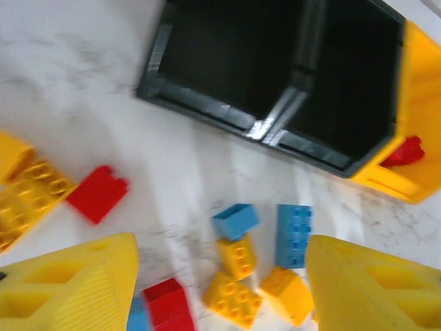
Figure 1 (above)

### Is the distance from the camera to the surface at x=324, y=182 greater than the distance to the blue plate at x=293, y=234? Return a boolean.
True

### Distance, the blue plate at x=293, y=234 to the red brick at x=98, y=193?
My estimate is 18.7 cm.

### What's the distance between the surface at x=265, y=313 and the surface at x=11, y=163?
I get 25.8 cm.

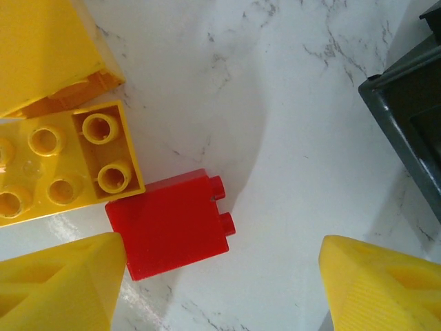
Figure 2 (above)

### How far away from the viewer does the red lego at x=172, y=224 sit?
Around 9.9 cm.

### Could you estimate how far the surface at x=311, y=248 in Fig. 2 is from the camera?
The camera is 12.7 cm from the surface at x=311, y=248 in Fig. 2.

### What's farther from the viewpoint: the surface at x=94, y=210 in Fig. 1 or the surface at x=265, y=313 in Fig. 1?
Looks like the surface at x=265, y=313 in Fig. 1.

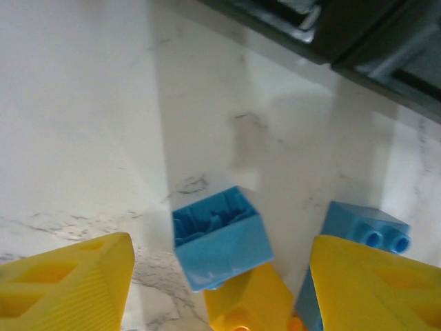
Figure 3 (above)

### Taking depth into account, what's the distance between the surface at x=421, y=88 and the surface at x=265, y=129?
The distance is about 5.7 cm.

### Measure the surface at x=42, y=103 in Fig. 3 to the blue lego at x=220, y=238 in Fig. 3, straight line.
They're about 8.2 cm apart.

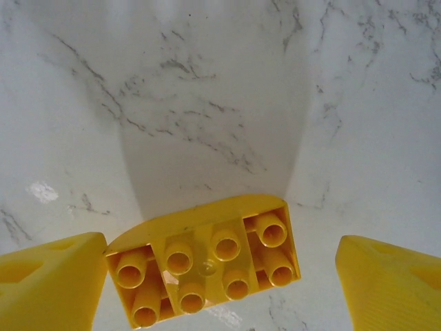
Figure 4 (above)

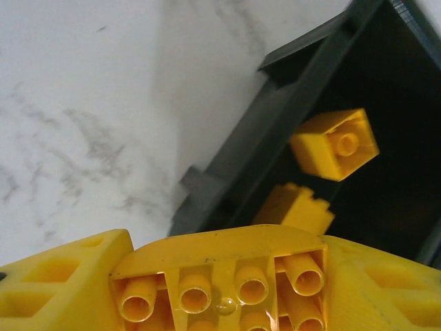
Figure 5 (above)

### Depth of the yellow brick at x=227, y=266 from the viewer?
I'd say 7.5 cm.

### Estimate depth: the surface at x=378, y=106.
That's 18.6 cm.

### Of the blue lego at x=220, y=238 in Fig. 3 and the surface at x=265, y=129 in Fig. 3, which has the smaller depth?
The nearer one is the blue lego at x=220, y=238 in Fig. 3.

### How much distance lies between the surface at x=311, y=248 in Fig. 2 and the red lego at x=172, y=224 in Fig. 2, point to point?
It comes to 6.9 cm.

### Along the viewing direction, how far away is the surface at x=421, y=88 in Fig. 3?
I'd say 9.1 cm.

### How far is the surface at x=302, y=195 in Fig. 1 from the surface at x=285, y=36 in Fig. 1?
Around 16.8 cm.

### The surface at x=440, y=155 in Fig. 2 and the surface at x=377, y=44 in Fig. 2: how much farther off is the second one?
By about 2.5 cm.

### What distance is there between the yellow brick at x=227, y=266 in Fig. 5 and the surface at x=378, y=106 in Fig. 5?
Roughly 16.9 cm.

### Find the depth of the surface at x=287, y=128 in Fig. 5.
Its depth is about 10.6 cm.

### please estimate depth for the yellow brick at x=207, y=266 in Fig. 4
The camera is 9.0 cm from the yellow brick at x=207, y=266 in Fig. 4.

